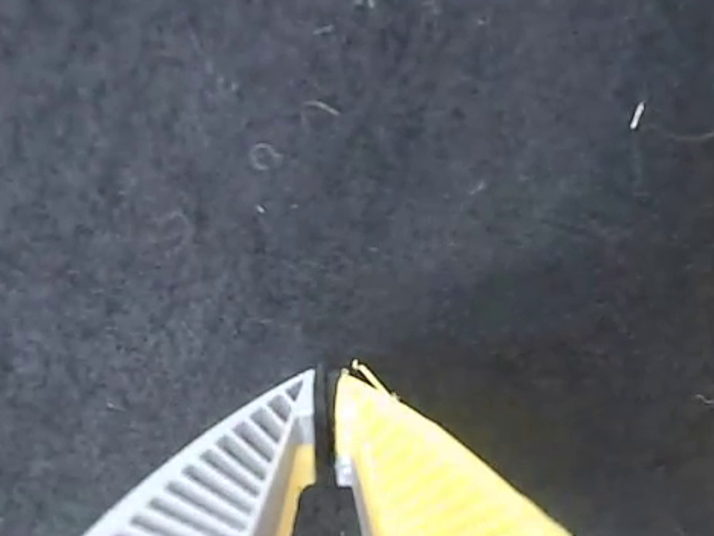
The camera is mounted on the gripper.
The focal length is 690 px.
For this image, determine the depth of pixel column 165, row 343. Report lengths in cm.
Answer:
13
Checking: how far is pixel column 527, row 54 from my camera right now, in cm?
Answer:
11
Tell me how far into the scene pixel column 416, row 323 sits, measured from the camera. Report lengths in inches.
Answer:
5
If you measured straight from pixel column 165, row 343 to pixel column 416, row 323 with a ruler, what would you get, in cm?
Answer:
5
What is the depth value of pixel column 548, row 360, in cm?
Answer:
12
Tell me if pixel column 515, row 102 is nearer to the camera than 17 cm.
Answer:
yep
